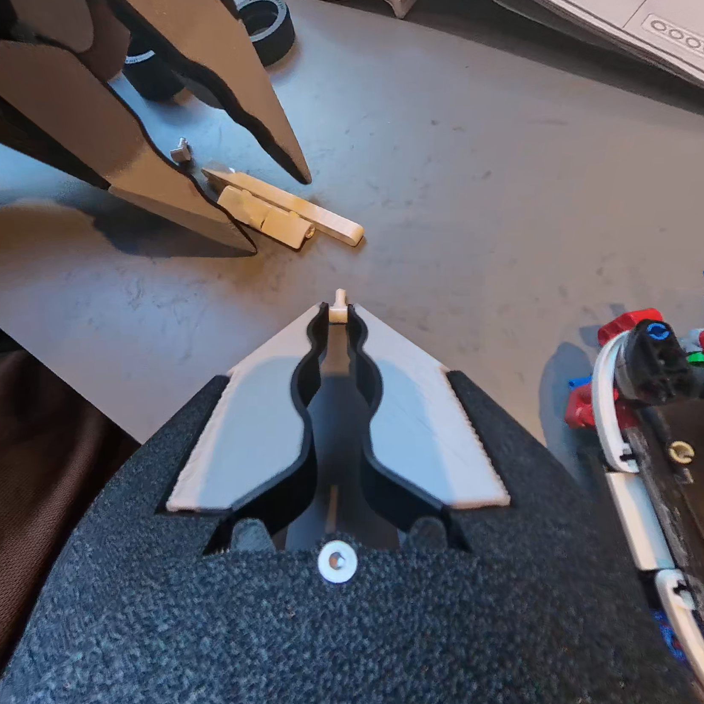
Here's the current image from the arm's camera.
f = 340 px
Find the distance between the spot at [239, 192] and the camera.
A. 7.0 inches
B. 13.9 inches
A.
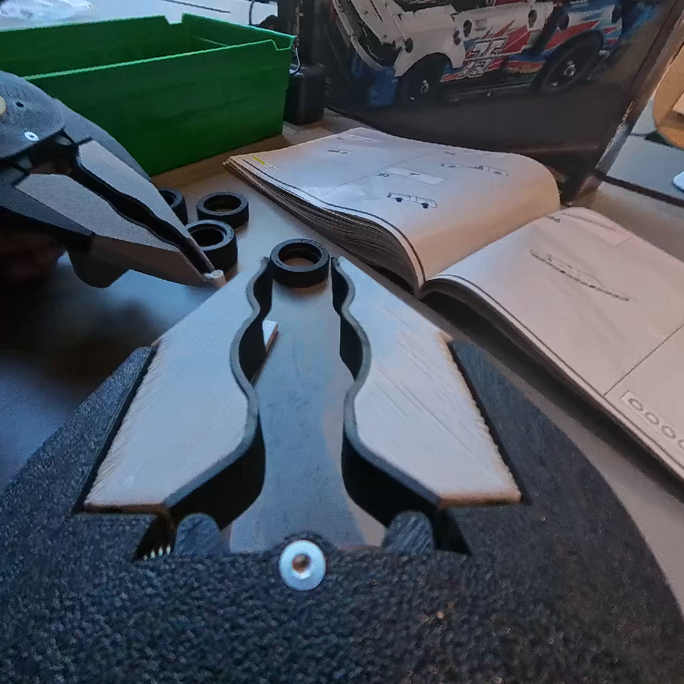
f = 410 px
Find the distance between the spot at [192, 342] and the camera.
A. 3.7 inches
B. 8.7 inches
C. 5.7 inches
A.
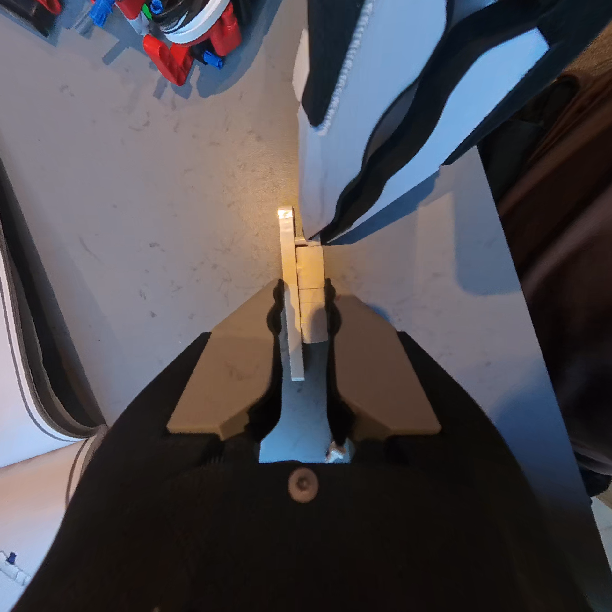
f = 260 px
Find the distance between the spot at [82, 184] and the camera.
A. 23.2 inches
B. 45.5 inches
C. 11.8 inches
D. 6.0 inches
D.
